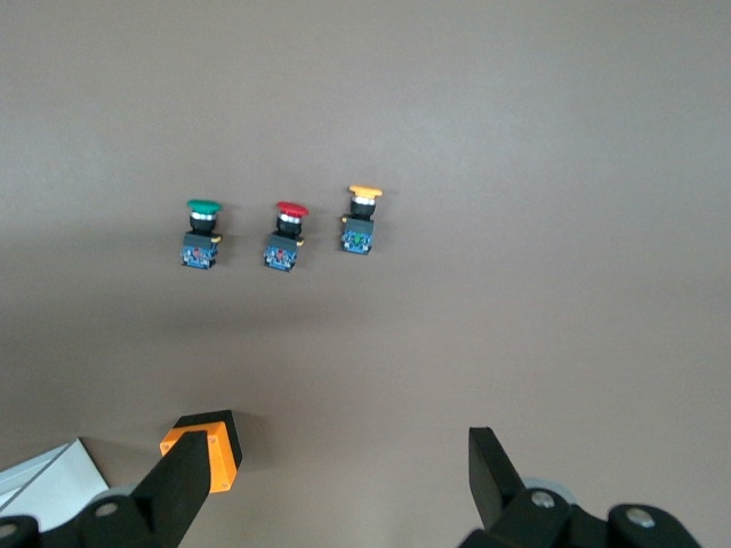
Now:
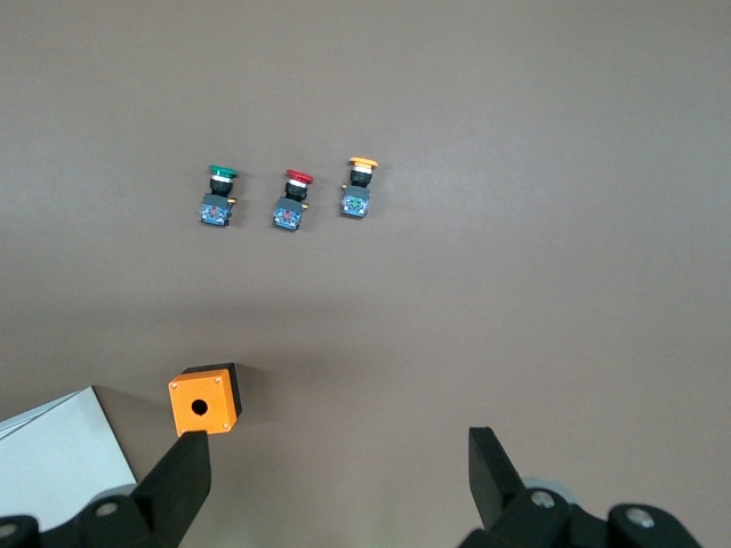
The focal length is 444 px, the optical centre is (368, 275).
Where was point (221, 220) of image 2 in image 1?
[205, 263]
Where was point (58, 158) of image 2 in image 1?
[14, 194]
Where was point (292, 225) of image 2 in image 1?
[287, 265]
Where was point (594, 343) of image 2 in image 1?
[623, 377]
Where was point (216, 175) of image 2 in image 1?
[196, 212]
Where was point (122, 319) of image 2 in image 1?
[105, 368]
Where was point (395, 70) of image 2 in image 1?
[400, 78]
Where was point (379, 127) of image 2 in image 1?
[383, 147]
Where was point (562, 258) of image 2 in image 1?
[591, 288]
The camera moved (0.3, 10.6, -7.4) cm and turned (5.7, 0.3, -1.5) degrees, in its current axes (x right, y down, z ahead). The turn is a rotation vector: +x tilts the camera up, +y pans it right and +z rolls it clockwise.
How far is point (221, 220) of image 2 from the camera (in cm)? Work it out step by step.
In image 1: (205, 263)
Lens distortion: small
Corrected for the turn = (205, 263) rotated by (-5.7, -0.3, 1.5) degrees = (202, 303)
Parallax in y = 303 - 220 = 83 px
Pixels from centre = 303 - 275 = 28 px
Depth = (focal length * move down - pixels from centre * move ahead) / parallax = (444 * 10.6 - 28 * (-7.4)) / 83 = (4706.4 - (-207.2)) / 83 = 4913.6 / 83 = 59.2 cm
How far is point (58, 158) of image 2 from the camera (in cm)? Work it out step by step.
In image 1: (14, 194)
Lens distortion: small
Corrected for the turn = (14, 194) rotated by (-5.7, -0.3, 1.5) degrees = (17, 230)
Parallax in y = 230 - 158 = 72 px
Pixels from centre = 230 - 275 = -45 px
Depth = (focal length * move down - pixels from centre * move ahead) / parallax = (444 * 10.6 - (-45) * (-7.4)) / 72 = (4706.4 - 333) / 72 = 4373.4 / 72 = 60.7 cm
